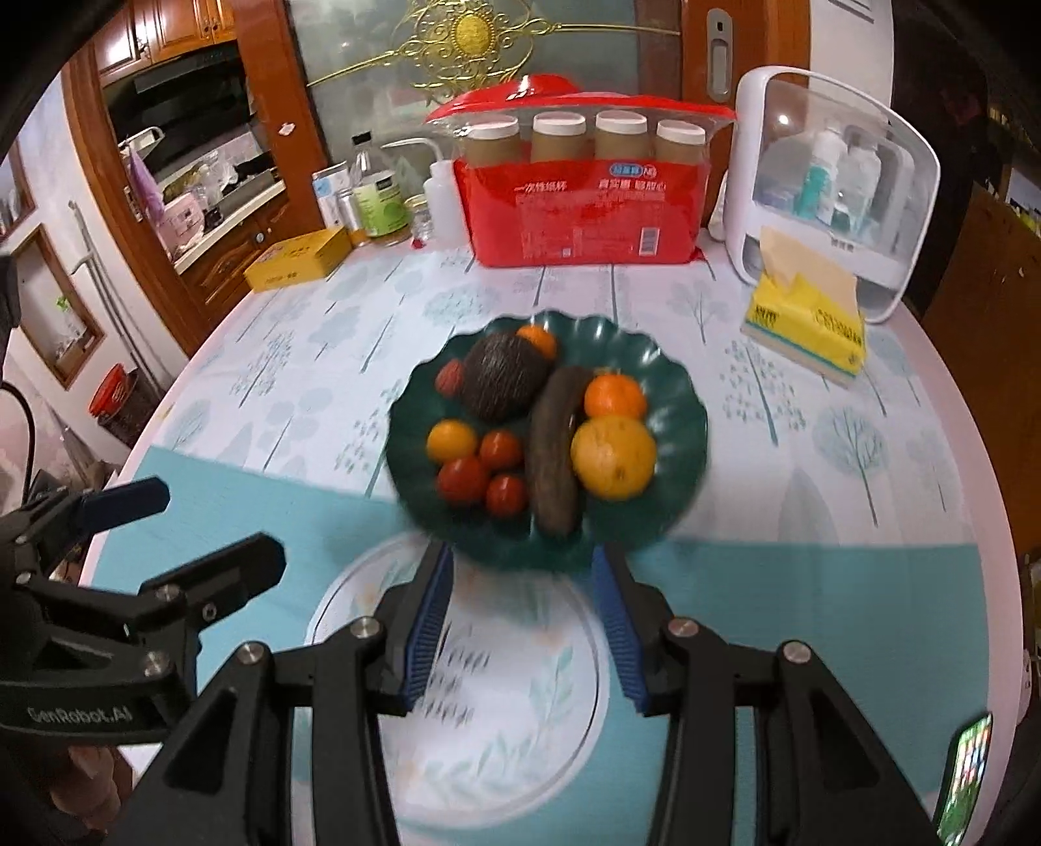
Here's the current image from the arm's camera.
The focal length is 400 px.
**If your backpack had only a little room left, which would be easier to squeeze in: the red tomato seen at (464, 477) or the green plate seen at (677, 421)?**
The red tomato

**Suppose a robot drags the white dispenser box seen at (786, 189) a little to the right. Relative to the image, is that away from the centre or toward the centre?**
Away from the centre

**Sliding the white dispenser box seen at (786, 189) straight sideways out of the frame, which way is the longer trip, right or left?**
Left

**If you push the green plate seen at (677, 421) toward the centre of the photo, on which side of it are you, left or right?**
Right

